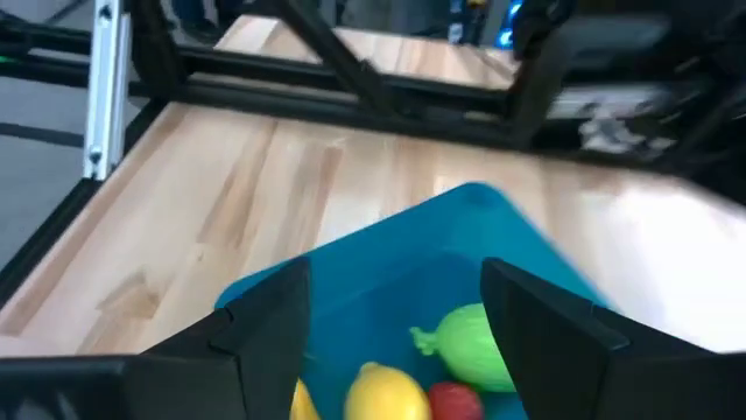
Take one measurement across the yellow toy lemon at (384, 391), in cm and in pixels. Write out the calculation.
Real span ≈ 3.9 cm
Endpoints: (349, 391), (423, 391)
Apparent span = 423 - 349 = 74 px
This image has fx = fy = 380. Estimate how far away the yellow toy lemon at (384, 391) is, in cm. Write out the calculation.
Depth = focal length · real span / apparent span = 380 · 3.9 / 74 = 20.0 cm
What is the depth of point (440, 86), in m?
0.379
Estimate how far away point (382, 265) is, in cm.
25.7
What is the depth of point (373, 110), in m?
0.349
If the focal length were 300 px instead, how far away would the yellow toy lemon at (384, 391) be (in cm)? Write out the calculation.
Depth = focal length · real span / apparent span = 300 · 3.9 / 74 = 15.8 cm
